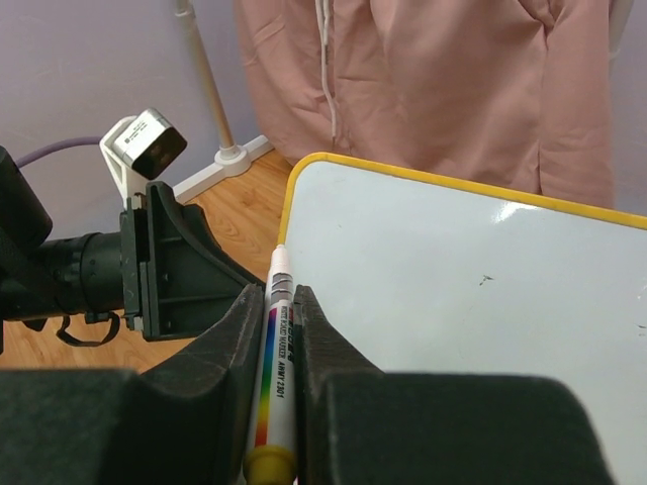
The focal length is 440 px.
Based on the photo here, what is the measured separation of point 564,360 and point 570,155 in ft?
0.40

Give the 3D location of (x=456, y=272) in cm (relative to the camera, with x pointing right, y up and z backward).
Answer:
(7.4, -1.7, -25.0)

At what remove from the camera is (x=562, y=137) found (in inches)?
10.36

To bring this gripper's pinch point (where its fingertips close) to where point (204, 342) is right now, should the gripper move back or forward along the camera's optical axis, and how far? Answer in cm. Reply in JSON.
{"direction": "back", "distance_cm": 5.3}

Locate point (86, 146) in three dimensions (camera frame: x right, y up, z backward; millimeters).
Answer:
(-345, 140, -609)

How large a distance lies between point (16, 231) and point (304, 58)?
347 mm

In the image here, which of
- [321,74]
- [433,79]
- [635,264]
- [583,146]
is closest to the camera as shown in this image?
[635,264]

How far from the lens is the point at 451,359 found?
25.6cm

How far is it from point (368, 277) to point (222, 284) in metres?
0.09

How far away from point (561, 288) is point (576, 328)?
0.84 inches

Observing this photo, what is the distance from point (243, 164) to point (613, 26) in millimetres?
541

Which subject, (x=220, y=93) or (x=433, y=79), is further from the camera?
(x=220, y=93)

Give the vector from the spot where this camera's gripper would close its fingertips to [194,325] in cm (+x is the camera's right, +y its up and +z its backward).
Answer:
(-6.8, -3.5, -12.5)

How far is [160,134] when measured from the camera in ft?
0.97

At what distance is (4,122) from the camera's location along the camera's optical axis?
0.53 m

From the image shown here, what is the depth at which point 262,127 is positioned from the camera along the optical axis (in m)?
0.66

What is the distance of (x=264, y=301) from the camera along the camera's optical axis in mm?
140

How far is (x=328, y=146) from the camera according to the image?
52.3 centimetres

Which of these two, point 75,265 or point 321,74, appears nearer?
point 75,265

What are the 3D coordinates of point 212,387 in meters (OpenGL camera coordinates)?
(-0.017, -0.022, -0.065)

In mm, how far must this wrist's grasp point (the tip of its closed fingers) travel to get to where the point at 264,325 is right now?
29

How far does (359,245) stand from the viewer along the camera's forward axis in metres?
0.27

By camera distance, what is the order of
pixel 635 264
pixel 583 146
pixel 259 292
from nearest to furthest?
1. pixel 259 292
2. pixel 635 264
3. pixel 583 146

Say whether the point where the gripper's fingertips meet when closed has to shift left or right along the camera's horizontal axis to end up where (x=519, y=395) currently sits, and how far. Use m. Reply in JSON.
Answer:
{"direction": "right", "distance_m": 0.030}

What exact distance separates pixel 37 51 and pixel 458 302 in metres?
0.58

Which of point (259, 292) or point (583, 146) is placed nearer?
point (259, 292)

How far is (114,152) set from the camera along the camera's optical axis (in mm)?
288
